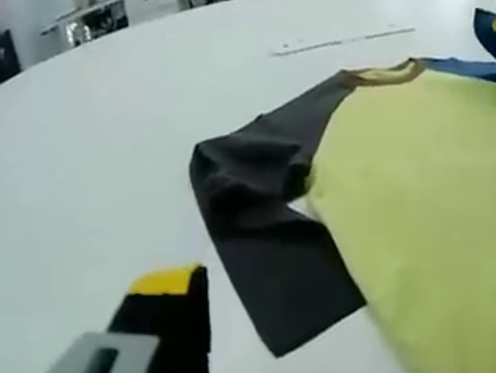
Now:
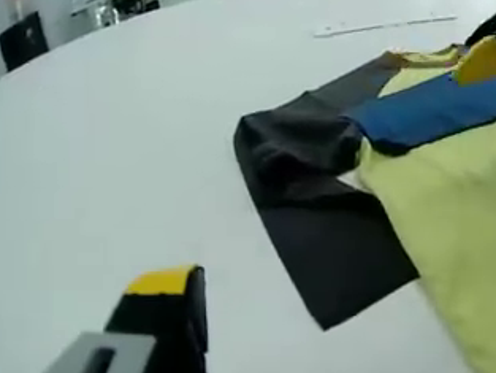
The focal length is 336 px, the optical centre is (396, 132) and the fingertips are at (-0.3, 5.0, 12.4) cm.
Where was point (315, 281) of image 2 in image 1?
[267, 310]
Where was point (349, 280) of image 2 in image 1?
[299, 308]
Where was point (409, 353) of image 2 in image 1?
out of view
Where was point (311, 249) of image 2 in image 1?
[263, 279]
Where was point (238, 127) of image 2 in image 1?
[193, 155]
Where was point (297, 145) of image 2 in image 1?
[248, 173]
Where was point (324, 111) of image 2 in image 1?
[275, 136]
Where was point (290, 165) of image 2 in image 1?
[242, 194]
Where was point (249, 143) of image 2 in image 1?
[203, 171]
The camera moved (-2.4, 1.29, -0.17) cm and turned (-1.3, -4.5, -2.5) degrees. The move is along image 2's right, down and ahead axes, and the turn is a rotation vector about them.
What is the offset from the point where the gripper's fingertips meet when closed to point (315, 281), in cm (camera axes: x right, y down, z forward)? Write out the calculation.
In image 1: (267, 310)
Lens distortion: too large to triangulate
Depth by eye ≈ 20.7 cm
Right of the camera ≈ -5.5 cm
Down from the camera ≈ 10.0 cm
From the fingertips = (right, down, depth) − fingertips = (-5.5, 10.0, 20.7) − (-0.3, 5.0, 12.4) = (-5.2, 5.0, 8.3) cm
Between the fingers? no
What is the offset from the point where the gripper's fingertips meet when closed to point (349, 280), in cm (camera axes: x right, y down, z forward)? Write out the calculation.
In image 1: (299, 308)
Lens distortion: too large to triangulate
Depth by eye ≈ 20.9 cm
Right of the camera ≈ -3.2 cm
Down from the camera ≈ 9.9 cm
From the fingertips = (right, down, depth) − fingertips = (-3.2, 9.9, 20.9) − (-0.3, 5.0, 12.4) = (-2.9, 4.9, 8.5) cm
Between the fingers? no
